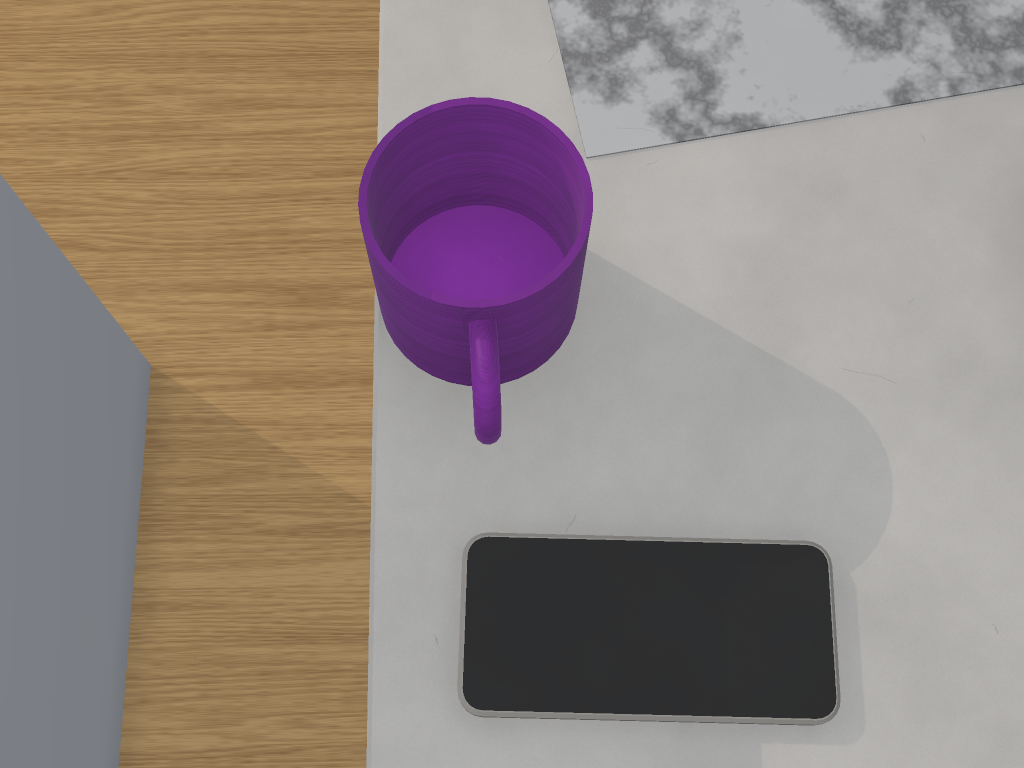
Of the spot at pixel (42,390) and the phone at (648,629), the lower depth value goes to the phone at (648,629).
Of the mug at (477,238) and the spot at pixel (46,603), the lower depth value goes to the mug at (477,238).
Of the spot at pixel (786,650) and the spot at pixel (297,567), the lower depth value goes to the spot at pixel (786,650).
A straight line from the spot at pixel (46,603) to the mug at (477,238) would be 77 cm long.
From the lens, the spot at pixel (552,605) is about 46 cm away.
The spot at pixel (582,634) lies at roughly 46 cm from the camera.
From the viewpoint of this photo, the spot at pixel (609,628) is 46 cm away.
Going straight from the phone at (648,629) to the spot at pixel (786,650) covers 5 cm.
